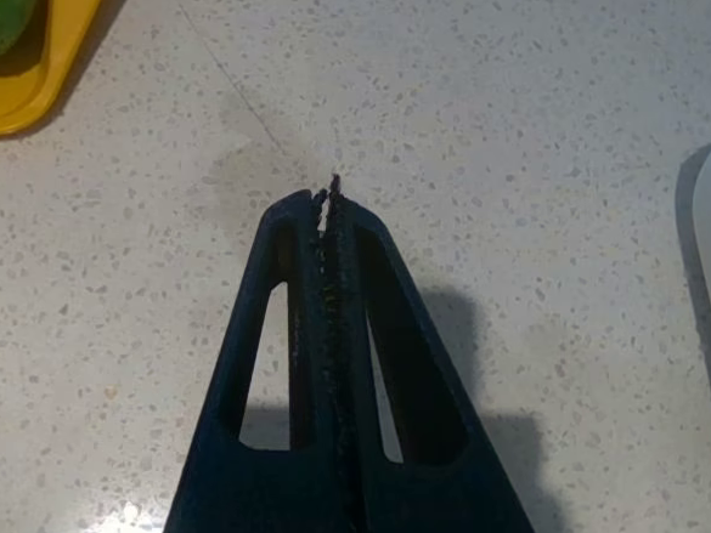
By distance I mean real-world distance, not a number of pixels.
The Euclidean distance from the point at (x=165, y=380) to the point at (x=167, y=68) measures 13.5 cm.
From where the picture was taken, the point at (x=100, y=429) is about 28.9 cm away.
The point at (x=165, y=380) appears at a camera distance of 29.7 cm.
